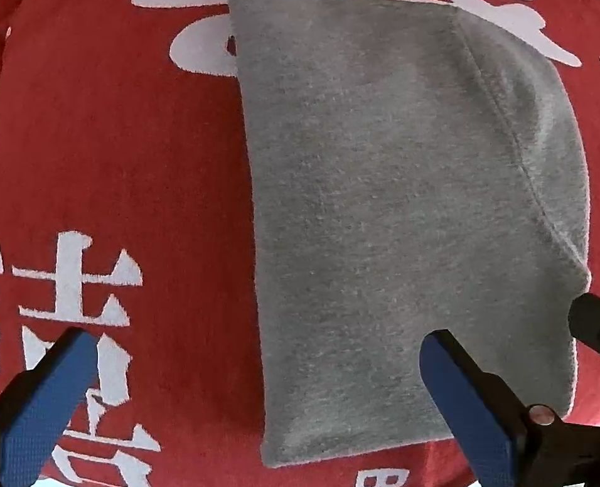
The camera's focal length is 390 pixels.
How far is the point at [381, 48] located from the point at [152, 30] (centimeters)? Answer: 16.7
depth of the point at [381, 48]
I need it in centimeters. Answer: 21.9
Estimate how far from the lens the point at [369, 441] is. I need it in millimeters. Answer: 199
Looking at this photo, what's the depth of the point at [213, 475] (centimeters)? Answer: 22.5
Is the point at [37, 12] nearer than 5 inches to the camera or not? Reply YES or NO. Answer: NO
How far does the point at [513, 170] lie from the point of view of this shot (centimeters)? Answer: 21.3
